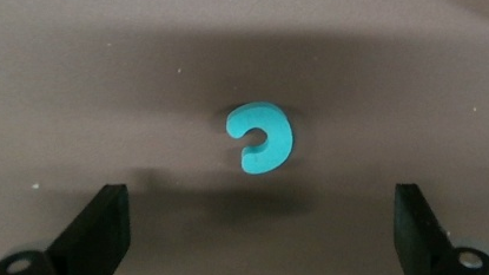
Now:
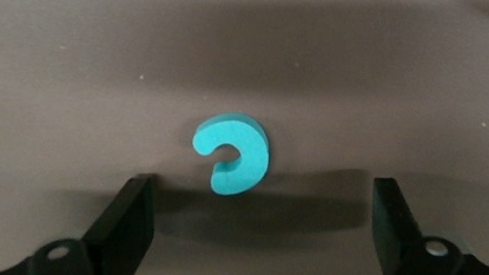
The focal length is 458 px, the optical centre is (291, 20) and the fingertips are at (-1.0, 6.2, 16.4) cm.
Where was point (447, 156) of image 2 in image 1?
[451, 147]
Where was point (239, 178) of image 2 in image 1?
[266, 159]
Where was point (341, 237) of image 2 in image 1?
[358, 222]
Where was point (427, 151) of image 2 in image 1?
[433, 143]
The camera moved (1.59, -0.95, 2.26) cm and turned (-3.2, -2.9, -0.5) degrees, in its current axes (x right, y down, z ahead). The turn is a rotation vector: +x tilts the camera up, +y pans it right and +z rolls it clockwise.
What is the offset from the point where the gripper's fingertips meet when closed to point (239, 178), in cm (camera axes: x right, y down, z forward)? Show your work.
In image 1: (266, 159)
Lens distortion: small
Corrected for the turn = (266, 159) rotated by (3.2, 2.9, 0.5) degrees = (288, 131)
Shift in x = 288 - 239 = 49 px
Pixels from centre = 288 - 291 = -3 px
Depth = (focal length × move right - pixels from centre × move ahead) / shift = (458 × 1.59 - (-3) × 2.26) / 49 = (728.22 - (-6.78)) / 49 = 735 / 49 = 15.0 cm
Right of the camera = (x - centre x) × depth / focal length = (239 - 291) × 15.0 / 458 = -1.7 cm
Down from the camera = (y - centre y) × depth / focal length = (178 - 20) × 15.0 / 458 = 5.2 cm
From the fingertips = (right, down, depth) - fingertips = (-1.7, 5.2, 15.0) - (-1.0, 6.2, 16.4) = (-0.7, -1.0, -1.4) cm
Would the fingertips close on that exact spot? maybe
